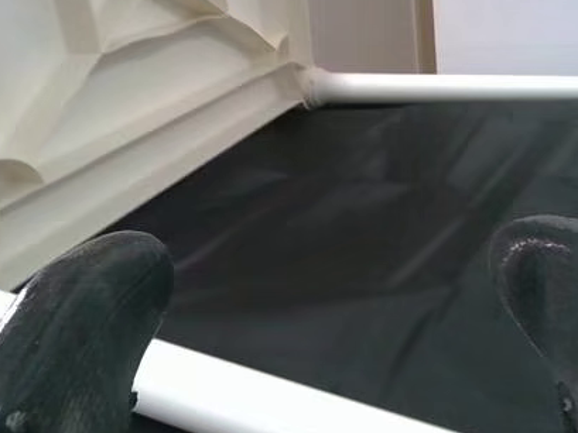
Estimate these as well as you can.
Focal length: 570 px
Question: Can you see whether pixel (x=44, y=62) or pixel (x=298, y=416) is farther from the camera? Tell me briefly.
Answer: Between pixel (x=44, y=62) and pixel (x=298, y=416), the more distant from the lens is pixel (x=44, y=62).

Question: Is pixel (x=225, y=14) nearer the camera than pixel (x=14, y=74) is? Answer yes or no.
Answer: no

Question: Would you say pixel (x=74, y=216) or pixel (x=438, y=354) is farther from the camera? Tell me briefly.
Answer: For pixel (x=74, y=216) versus pixel (x=438, y=354), the deeper object is pixel (x=74, y=216).

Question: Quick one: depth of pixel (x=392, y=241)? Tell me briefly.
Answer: The range from the camera to pixel (x=392, y=241) is 43.1 cm.

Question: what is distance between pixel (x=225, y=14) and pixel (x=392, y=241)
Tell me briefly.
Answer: The Euclidean distance from pixel (x=225, y=14) to pixel (x=392, y=241) measures 26.9 cm.

